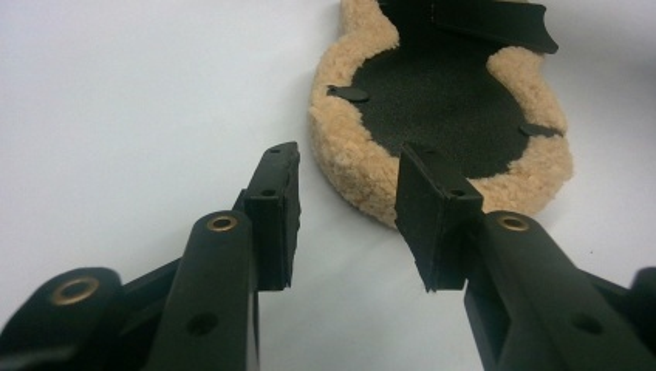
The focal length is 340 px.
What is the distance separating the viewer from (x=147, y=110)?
0.17 meters

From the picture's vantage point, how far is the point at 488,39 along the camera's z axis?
0.20 m

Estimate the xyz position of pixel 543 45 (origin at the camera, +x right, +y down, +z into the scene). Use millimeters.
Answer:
(134, -87, 207)

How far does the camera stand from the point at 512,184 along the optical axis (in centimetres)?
14.5

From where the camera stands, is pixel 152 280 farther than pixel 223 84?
No

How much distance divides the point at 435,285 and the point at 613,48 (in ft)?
1.05

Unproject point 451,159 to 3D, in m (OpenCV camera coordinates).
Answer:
(0.055, -0.012, 0.151)

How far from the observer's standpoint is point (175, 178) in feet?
0.51

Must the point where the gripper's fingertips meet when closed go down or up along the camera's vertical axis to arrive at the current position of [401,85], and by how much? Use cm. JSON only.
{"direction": "up", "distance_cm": 4.7}

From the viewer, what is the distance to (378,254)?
5.81 inches

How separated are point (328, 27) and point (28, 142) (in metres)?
0.19

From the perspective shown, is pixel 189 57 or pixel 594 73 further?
pixel 594 73

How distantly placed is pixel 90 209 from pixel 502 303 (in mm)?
155

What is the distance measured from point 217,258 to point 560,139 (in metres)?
0.17

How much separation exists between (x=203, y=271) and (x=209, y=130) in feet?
0.41

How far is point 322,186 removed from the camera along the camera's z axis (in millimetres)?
163

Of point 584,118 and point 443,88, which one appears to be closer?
point 443,88

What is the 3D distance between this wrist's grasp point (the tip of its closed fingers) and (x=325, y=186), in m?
0.06

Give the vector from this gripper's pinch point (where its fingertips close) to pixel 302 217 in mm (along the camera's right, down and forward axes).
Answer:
(-16, 19, 45)

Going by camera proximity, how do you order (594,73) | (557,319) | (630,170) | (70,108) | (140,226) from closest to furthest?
(557,319) → (140,226) → (70,108) → (630,170) → (594,73)

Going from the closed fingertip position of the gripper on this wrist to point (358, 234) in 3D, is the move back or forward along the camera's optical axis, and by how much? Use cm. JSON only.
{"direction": "forward", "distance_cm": 4.4}

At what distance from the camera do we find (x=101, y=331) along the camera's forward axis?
0.05 metres

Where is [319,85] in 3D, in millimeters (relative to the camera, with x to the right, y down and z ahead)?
(-4, -49, 165)

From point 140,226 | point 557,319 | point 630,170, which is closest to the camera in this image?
point 557,319

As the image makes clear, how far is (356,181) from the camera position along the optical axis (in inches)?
5.64

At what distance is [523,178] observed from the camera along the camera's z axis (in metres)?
0.15
